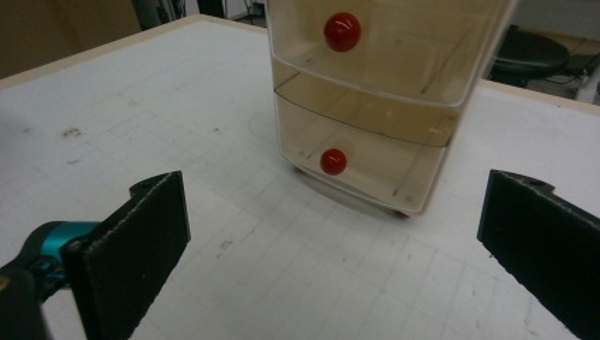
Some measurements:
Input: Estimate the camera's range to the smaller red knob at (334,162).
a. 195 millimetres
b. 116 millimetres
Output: a
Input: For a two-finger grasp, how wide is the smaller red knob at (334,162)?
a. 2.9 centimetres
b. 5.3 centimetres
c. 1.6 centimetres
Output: c
